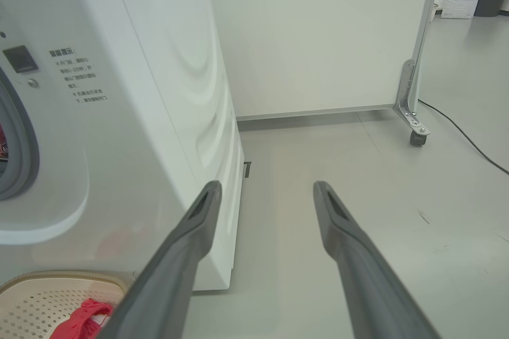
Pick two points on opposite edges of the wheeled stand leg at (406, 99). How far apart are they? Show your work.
True size: about 24.4 cm
Edges: (401, 72), (416, 145)
Apparent size = sqrt((416 - 401)^2 + (145 - 72)^2) = 75 px
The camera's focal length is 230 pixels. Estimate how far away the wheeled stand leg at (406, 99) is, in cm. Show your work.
Distance from the camera = focal length * true size / apparent size = 230 * 24.4 / 75 = 74.8 cm
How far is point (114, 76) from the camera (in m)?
0.19
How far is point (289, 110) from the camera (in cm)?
84.4
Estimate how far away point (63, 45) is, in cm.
17.2
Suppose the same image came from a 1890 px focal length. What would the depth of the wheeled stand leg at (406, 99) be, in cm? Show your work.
Distance from the camera = focal length * true size / apparent size = 1890 * 24.4 / 75 = 614.9 cm
